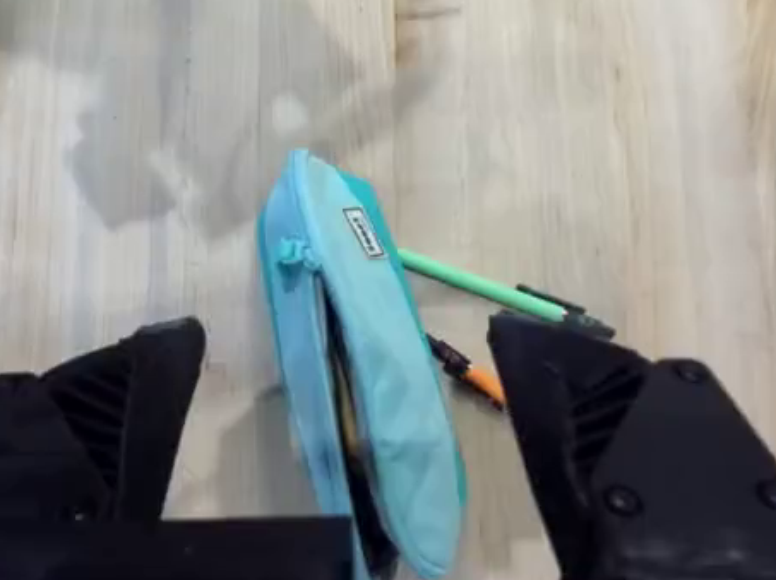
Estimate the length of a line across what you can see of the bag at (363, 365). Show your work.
True size ~ 8.1 cm
Edge pixels: (287, 389), (428, 345)
Size in the image = sqrt((428 - 287)**2 + (389 - 345)**2) = 148 px
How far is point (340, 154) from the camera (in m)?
0.408
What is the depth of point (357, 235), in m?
0.348
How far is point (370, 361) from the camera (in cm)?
30.0
